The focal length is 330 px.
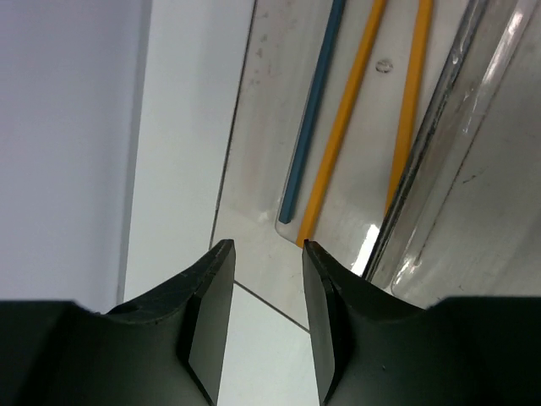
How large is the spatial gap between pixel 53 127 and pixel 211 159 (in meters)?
0.140

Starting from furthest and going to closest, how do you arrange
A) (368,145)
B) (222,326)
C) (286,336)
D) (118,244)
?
(118,244), (286,336), (368,145), (222,326)

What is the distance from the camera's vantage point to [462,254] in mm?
159

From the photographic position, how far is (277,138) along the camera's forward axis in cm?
20.7

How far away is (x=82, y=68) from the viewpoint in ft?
0.878

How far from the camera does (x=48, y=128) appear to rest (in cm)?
26.7

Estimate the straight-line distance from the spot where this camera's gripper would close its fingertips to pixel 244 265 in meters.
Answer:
0.102

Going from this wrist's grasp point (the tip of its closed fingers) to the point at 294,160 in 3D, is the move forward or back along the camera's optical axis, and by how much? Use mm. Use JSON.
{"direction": "forward", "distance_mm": 50}

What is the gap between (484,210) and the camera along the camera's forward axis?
0.150 m

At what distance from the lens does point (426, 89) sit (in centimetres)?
15.3

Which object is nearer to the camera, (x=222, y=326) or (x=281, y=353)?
(x=222, y=326)

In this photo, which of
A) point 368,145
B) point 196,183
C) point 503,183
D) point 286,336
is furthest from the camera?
point 196,183

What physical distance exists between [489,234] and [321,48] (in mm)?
124

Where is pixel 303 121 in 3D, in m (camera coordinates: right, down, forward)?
(0.021, -0.047, 0.193)

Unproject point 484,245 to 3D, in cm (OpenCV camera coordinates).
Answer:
(10.0, 2.0, 15.2)

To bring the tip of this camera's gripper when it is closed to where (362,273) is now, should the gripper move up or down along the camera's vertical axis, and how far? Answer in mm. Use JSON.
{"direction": "down", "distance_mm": 20}

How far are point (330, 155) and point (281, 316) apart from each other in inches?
4.73

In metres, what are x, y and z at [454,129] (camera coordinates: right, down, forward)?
(0.085, -0.033, 0.150)

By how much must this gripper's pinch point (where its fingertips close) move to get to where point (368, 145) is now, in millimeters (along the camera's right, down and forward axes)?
(53, -50, 25)

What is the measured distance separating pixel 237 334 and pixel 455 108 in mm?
217

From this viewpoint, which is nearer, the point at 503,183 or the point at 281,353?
the point at 503,183

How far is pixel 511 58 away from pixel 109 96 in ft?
0.956

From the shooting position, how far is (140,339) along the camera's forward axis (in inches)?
1.85

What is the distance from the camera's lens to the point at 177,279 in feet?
0.321

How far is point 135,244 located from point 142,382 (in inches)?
11.53

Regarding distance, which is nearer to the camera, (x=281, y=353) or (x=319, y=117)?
(x=319, y=117)

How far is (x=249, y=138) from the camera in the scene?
0.720 feet
